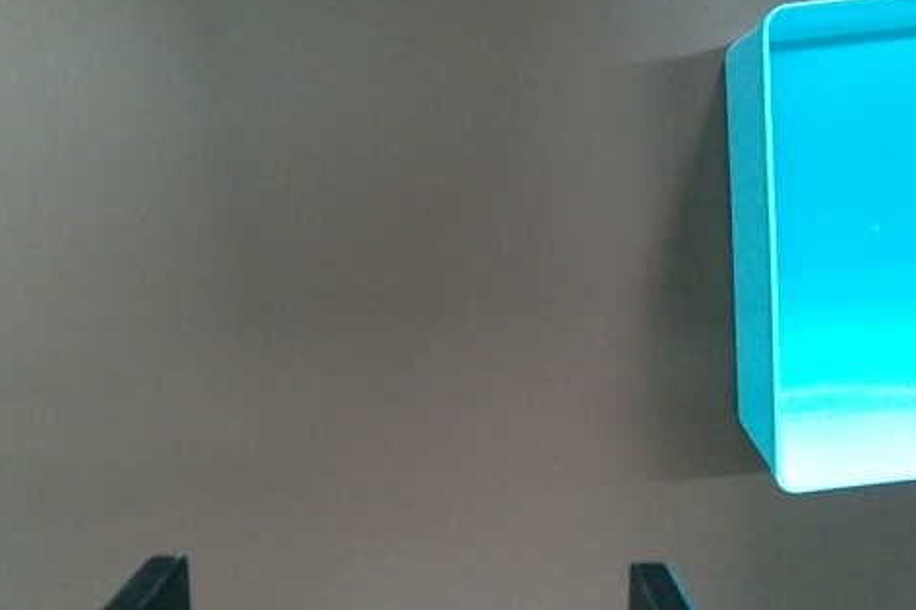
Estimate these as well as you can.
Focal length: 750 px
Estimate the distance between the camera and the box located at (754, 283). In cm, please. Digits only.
52.8
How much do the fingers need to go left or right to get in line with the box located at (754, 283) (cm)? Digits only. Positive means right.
21.8
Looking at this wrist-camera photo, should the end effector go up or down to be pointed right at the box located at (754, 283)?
up
